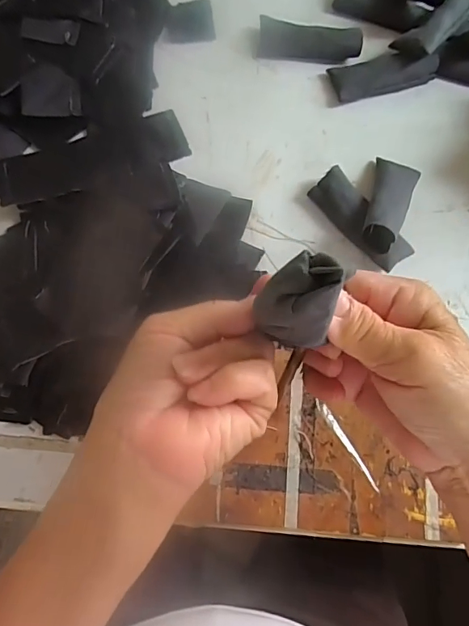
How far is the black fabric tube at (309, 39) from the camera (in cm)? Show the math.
Opposite edges: (259, 36), (362, 49)
Actual span ≈ 10.9 cm
Span in the image = √((362 - 259)² + (49 - 36)²) = 104 px
Focal length ≈ 450 px
Distance = focal length · actual span / span in the image = 450 · 10.9 / 104 = 47.2 cm
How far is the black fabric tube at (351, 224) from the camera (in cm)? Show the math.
Opposite edges: (321, 178), (397, 263)
Actual span ≈ 10.2 cm
Span in the image = √((397 - 321)² + (263 - 178)²) = 114 px
Distance = focal length · actual span / span in the image = 450 · 10.2 / 114 = 40.3 cm
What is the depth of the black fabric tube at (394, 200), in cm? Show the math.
Opposite edges: (399, 164), (371, 249)
Actual span ≈ 7.9 cm
Span in the image = √((399 - 371)² + (249 - 164)²) = 89 px
Distance = focal length · actual span / span in the image = 450 · 7.9 / 89 = 39.9 cm
